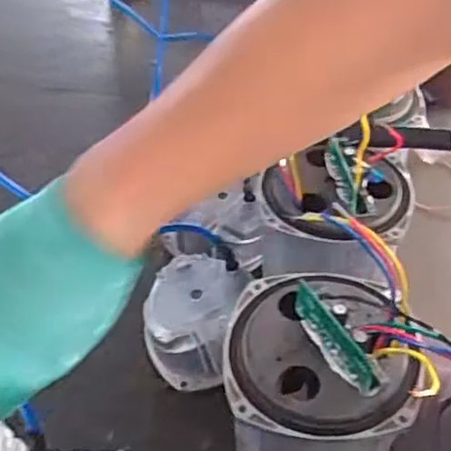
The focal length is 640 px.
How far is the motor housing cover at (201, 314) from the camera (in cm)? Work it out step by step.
Edges: (194, 254), (194, 391)
Real span ≈ 14.3 cm
Span in pixels = 391 - 254 = 137 px
Depth = focal length × real span / span in pixels = 640 × 14.3 / 137 = 66.8 cm
